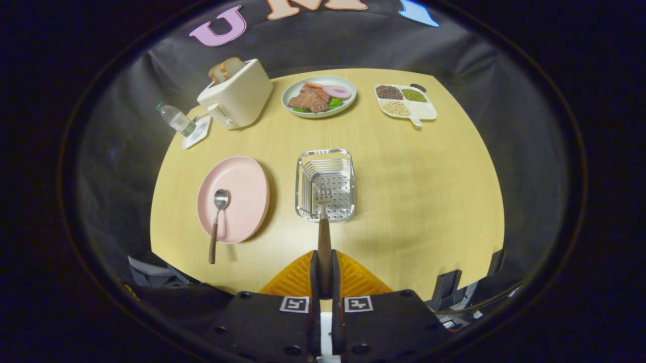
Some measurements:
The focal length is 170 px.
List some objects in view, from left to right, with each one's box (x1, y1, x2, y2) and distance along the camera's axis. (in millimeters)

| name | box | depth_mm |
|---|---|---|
| white coaster | [182, 115, 211, 149] | 438 |
| pink plate | [197, 156, 269, 244] | 339 |
| white toaster | [197, 59, 273, 130] | 310 |
| spoon with wooden handle | [209, 189, 229, 264] | 324 |
| brown meat | [288, 92, 329, 113] | 352 |
| silver metal basket | [295, 149, 355, 222] | 301 |
| white divided tray | [374, 84, 437, 127] | 342 |

